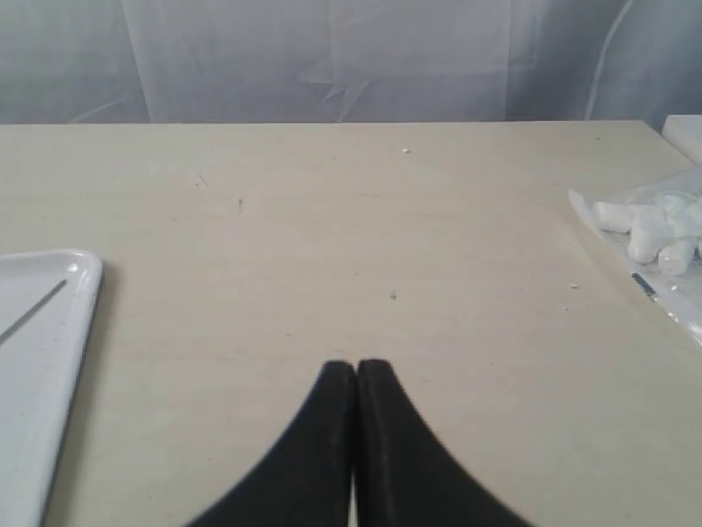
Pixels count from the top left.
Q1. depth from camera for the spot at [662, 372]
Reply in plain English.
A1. About 357 millimeters.

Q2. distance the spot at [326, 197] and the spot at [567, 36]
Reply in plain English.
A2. I get 378 millimeters.

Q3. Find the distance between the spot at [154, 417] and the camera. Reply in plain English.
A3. 331 millimeters.

